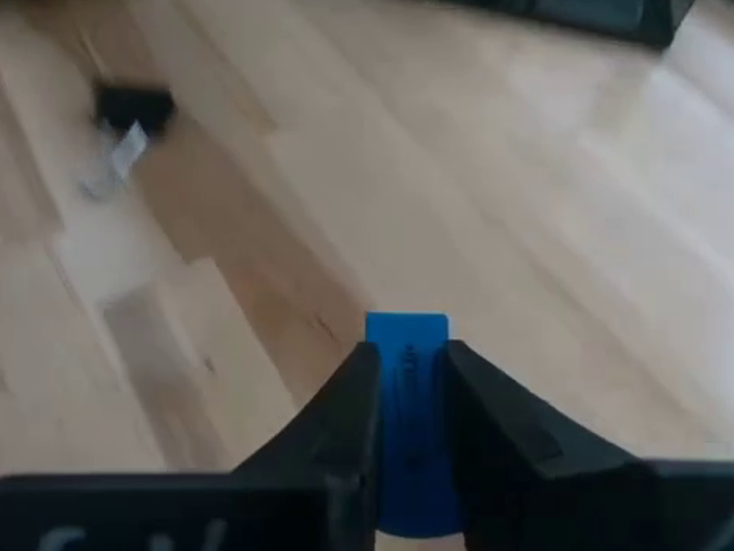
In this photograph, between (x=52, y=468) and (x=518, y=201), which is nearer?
(x=52, y=468)

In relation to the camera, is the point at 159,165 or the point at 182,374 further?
the point at 159,165

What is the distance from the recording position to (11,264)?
0.617 feet

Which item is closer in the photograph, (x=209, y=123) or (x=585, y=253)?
(x=585, y=253)

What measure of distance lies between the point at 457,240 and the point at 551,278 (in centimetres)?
4.0

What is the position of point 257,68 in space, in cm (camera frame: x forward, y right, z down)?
(25.5, -5.5, -10.4)

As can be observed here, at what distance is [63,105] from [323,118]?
0.119 m

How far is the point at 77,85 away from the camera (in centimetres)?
23.9

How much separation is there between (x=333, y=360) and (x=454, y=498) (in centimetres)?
9.5

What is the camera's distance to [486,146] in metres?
0.239

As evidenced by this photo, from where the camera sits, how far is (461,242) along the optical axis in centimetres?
21.0

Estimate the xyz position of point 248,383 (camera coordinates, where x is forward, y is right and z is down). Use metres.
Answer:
(0.173, -0.040, 0.037)

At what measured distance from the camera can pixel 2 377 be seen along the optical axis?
167 millimetres

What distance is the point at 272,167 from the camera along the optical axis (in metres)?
0.223

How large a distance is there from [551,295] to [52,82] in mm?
245

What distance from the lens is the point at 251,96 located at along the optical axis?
244 mm

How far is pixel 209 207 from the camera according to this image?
0.209 m
